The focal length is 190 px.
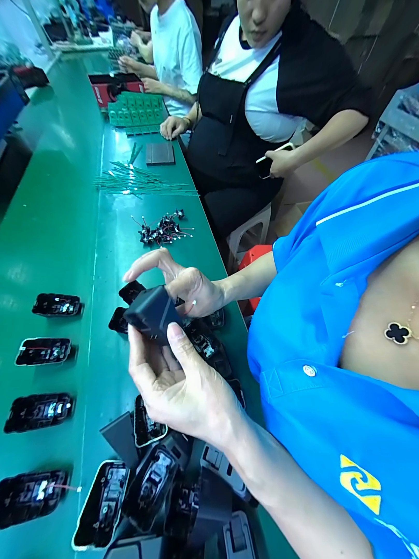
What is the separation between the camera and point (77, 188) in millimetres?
662

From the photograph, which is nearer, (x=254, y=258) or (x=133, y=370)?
(x=133, y=370)

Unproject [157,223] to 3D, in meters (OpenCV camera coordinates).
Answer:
(-0.145, -0.155, 0.519)

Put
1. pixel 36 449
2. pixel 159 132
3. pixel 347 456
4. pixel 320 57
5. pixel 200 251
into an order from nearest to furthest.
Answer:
pixel 347 456 < pixel 36 449 < pixel 200 251 < pixel 320 57 < pixel 159 132

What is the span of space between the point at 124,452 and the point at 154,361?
13.9 cm

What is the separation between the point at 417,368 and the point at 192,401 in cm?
16.0

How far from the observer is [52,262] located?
2.208 feet

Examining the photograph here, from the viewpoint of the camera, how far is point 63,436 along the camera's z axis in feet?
0.97

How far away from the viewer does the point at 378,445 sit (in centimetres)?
12.0

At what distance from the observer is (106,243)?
19.13 inches

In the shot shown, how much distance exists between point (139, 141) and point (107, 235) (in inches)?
21.77

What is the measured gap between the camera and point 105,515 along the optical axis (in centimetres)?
23.0

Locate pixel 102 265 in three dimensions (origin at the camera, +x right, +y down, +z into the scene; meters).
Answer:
(-0.253, -0.034, 0.446)

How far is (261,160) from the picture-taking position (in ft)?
2.35

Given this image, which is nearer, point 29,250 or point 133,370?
point 133,370

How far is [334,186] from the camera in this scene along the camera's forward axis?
0.707 feet

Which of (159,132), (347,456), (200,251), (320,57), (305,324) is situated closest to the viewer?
(347,456)

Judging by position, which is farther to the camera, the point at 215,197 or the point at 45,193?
the point at 215,197

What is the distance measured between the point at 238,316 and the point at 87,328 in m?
0.31

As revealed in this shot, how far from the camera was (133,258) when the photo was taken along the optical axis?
45.9cm

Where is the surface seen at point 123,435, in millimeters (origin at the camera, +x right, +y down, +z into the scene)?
(-117, 212, 256)

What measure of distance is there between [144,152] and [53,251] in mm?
504

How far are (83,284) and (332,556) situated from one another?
2.885 feet
